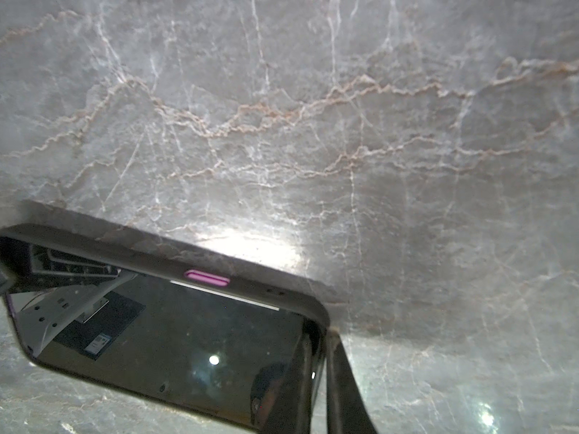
The distance between the lens and the pink side button near (207, 279) is 10.7 centimeters.
In the real scene, the pink side button near (207, 279) and pixel (560, 109) are separated by 12.9 centimeters, point to point.
Measured from the camera, pixel (198, 103) sits behind pixel (560, 109) by 2.9 centimeters.
Pixel (198, 103) and pixel (213, 150) sit about 1.5 centimeters from each other.
Pixel (514, 287) has a depth from the camera of 7.7 centimeters.
